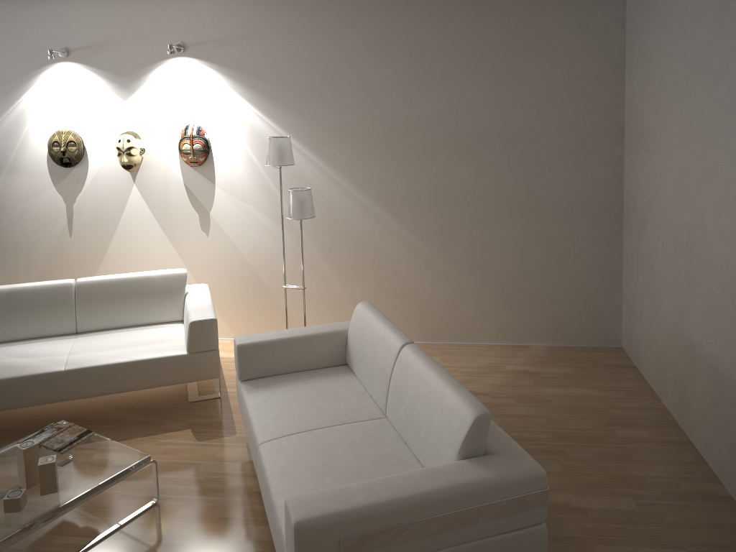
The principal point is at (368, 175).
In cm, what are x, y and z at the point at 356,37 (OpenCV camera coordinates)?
(-8, -105, 476)

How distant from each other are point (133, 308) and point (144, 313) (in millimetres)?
78

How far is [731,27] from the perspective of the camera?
2.85 metres

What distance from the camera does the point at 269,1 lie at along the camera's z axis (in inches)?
190

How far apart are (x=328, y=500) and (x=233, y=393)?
229 cm

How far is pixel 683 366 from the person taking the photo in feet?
11.5

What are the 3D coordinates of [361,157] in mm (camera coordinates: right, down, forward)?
(-53, -141, 4850)

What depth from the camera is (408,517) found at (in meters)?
2.03

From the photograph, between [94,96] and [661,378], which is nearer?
[661,378]

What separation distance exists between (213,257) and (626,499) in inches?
133

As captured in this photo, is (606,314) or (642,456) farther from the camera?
(606,314)

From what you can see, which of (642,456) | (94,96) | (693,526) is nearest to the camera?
(693,526)

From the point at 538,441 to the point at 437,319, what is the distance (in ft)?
5.09

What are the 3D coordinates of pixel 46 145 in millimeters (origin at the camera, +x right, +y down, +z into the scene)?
(-2641, -244, 5168)

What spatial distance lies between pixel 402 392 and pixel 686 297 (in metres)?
1.75

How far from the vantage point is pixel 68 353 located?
3.85m

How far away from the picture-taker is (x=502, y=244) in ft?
15.7

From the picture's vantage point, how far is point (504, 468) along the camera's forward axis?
85.9 inches

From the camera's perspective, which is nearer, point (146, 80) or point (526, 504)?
point (526, 504)

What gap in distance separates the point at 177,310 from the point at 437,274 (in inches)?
76.3

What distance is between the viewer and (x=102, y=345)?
13.0 ft

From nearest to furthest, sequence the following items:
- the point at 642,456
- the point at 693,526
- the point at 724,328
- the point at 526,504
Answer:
the point at 526,504
the point at 693,526
the point at 724,328
the point at 642,456

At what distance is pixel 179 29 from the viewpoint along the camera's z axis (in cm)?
492
